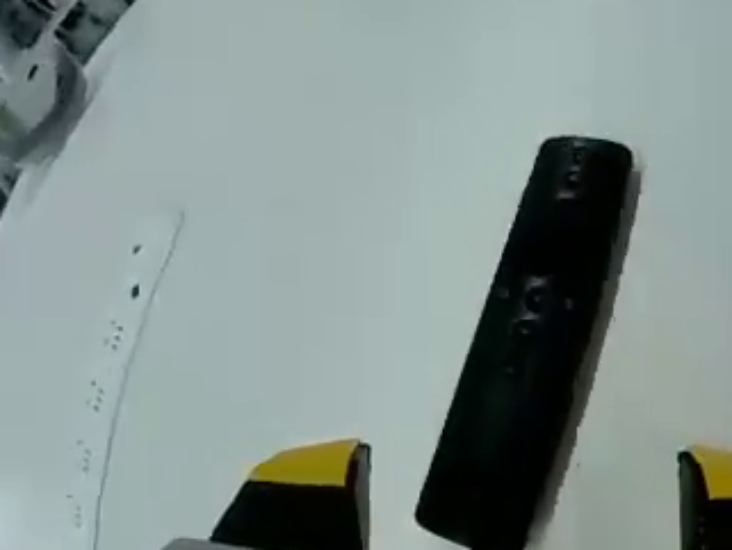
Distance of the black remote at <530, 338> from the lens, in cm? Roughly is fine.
15 cm
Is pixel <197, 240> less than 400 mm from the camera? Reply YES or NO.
YES
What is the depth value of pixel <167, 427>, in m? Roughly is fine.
0.24 m
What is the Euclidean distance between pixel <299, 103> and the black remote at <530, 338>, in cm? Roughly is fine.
21 cm
